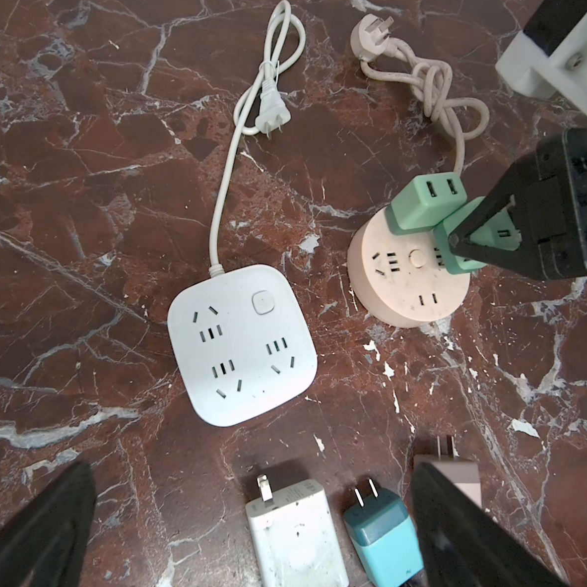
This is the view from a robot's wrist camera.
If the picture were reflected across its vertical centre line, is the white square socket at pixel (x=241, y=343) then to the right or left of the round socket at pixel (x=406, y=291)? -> right
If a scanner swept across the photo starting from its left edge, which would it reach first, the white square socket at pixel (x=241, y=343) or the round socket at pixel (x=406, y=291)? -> the white square socket
